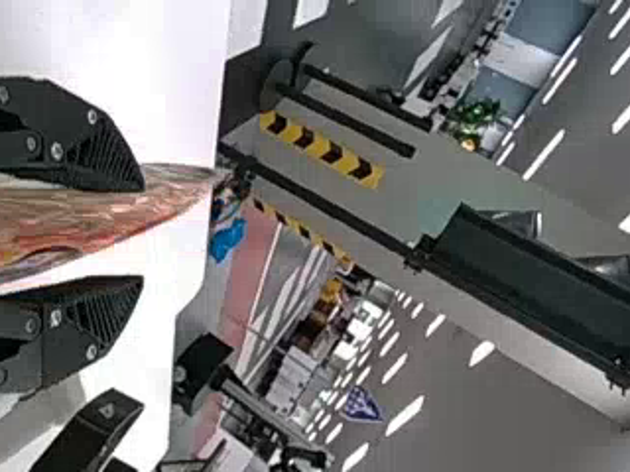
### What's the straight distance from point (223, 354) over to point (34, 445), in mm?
3160 millimeters

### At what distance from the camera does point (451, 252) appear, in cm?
162.3 centimeters

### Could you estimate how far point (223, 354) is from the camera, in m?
3.649 meters

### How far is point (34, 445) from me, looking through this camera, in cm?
59.6 centimeters

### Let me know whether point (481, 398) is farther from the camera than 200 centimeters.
yes

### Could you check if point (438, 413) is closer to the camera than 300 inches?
yes

